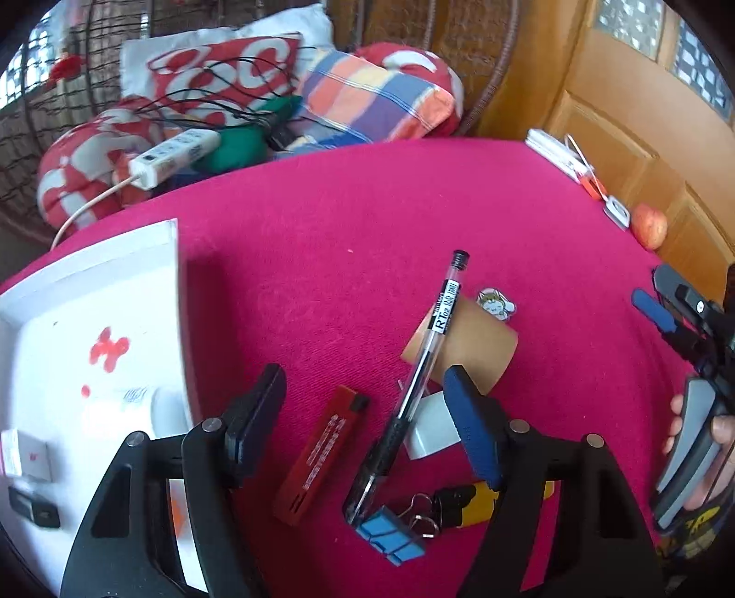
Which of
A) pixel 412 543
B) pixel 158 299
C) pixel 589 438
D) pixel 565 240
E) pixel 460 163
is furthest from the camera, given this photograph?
pixel 460 163

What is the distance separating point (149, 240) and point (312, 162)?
19.8 cm

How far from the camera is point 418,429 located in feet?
0.402

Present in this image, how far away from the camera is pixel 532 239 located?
25.9cm

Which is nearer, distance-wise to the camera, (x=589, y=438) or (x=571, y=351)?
(x=589, y=438)

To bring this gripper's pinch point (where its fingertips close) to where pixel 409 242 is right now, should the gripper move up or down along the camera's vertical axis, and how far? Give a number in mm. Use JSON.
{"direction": "up", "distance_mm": 83}

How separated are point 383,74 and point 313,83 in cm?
18.4

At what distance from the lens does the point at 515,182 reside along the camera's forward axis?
0.330 metres

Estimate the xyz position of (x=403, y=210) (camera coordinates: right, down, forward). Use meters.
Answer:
(0.038, -0.083, 0.253)

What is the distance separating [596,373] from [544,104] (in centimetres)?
57.6

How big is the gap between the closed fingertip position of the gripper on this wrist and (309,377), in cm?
4.1

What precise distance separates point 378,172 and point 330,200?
0.078 meters

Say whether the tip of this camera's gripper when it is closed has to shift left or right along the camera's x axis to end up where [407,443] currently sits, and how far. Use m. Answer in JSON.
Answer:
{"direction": "right", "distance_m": 0.022}

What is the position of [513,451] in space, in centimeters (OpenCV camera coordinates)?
(4.3, 4.3, 6.4)

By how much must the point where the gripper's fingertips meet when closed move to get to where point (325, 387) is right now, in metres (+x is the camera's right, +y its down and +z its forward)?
(-0.021, 0.014, 0.024)

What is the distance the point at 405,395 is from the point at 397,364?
0.044m

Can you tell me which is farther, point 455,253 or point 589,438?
point 455,253

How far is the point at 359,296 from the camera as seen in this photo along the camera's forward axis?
0.631 feet

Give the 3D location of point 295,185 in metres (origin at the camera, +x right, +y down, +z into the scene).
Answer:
(-0.067, -0.115, 0.260)

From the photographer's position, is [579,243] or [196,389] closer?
[196,389]

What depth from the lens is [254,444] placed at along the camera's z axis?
7.2cm

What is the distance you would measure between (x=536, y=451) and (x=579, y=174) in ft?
1.865

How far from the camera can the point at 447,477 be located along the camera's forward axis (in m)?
0.130

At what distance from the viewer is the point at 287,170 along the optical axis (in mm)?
276

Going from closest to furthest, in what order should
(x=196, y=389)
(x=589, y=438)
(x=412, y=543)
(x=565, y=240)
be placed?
(x=589, y=438) → (x=412, y=543) → (x=196, y=389) → (x=565, y=240)

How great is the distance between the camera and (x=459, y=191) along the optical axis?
0.288 m

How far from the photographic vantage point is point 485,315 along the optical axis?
136 mm
